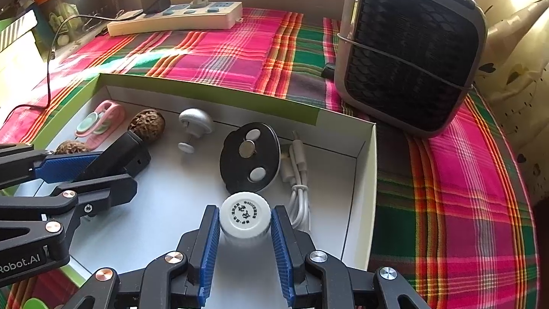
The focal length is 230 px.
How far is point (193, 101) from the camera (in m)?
0.17
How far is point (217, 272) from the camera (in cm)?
11.5
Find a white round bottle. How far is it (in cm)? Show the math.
Position in the image: (246, 217)
Edge pixels: (219, 217), (270, 217)
Apparent size = 270 − 219 = 51 px
True size ≈ 2.6 cm
Depth = focal length × true size / apparent size = 230 × 2.6 / 51 = 11.7 cm
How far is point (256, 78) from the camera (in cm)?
22.4
